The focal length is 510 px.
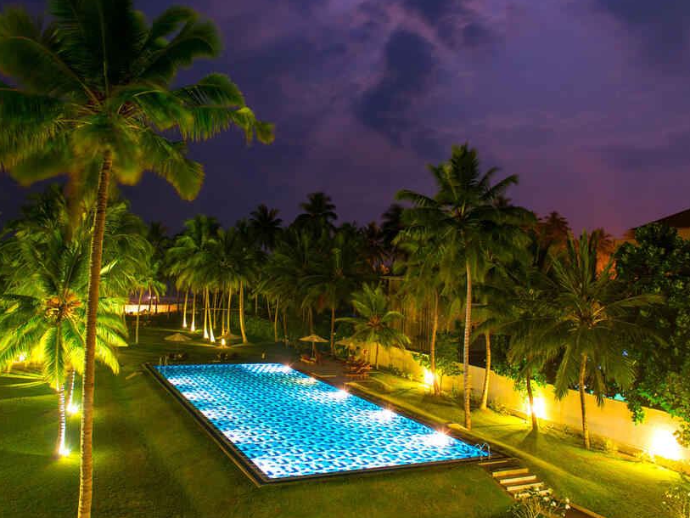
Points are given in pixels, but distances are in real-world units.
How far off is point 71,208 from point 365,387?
18587 millimetres

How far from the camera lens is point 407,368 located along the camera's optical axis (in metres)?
28.7

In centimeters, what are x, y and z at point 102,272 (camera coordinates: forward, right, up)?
(1489, -723, -40)

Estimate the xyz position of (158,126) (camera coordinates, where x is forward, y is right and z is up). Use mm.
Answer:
(8870, -3308, 2335)

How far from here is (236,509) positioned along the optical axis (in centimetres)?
1133

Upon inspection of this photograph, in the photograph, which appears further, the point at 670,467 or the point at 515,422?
the point at 515,422

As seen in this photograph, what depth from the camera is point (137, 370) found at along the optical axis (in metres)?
26.5

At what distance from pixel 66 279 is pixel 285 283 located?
23.0 m

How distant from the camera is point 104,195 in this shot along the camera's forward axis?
361 inches

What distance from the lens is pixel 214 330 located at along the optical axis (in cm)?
4631

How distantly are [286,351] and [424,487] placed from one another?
2499 centimetres

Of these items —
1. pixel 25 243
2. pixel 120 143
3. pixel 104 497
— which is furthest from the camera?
pixel 25 243

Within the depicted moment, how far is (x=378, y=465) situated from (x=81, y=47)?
40.7 ft

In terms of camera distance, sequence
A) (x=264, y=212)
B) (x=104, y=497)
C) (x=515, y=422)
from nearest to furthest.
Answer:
(x=104, y=497) → (x=515, y=422) → (x=264, y=212)

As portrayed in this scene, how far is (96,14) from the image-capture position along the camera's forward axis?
8035 mm

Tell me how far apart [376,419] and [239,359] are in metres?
14.1

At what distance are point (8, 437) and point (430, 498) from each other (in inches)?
513

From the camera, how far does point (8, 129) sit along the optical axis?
27.0ft

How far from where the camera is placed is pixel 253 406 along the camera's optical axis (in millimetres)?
21295

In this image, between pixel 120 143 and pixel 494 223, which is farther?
pixel 494 223

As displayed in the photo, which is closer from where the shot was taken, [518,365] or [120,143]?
[120,143]

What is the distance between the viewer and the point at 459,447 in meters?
16.4

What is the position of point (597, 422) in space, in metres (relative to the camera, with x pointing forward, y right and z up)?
(18.33, 8.91, -5.79)
